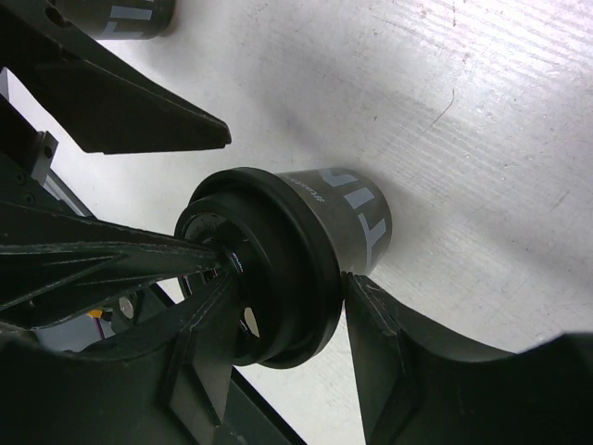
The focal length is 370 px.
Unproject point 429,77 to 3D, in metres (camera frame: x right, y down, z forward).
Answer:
(0.069, -0.073, 0.184)

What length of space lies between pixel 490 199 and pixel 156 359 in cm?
17.5

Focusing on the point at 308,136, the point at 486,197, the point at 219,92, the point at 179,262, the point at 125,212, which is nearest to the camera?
the point at 179,262

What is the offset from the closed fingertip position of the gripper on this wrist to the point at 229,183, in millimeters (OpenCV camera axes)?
(-24, -35, 4)

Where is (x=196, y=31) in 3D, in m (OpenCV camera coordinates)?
(-0.072, -0.141, 0.269)

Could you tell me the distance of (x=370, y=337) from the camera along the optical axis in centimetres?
10.3

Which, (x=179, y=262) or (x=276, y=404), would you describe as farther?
(x=276, y=404)

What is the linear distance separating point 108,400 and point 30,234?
0.080 meters

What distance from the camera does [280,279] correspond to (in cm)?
12.8

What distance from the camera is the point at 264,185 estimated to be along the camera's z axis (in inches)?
5.51

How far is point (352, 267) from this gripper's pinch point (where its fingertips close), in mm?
30

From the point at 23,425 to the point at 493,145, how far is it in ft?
0.638

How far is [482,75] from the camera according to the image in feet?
0.559

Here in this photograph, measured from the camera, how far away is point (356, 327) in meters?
0.128

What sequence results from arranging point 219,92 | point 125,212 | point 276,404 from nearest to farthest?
point 219,92, point 276,404, point 125,212

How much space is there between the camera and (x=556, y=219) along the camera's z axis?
16.8cm

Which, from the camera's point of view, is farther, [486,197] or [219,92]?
[219,92]

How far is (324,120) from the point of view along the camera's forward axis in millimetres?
226

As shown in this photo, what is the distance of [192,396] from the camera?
0.270 feet

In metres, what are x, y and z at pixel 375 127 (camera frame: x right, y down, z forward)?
(0.046, -0.053, 0.208)

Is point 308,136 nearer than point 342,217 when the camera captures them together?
No

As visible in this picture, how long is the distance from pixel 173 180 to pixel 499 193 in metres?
0.263

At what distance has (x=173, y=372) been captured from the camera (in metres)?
0.070

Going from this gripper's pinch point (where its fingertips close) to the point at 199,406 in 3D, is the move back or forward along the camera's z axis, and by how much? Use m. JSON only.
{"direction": "back", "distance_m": 0.061}

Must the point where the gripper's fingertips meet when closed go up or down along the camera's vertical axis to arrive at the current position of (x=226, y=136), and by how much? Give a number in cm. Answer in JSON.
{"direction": "up", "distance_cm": 5.9}

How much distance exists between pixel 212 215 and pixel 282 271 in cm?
3.7

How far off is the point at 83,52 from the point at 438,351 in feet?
0.521
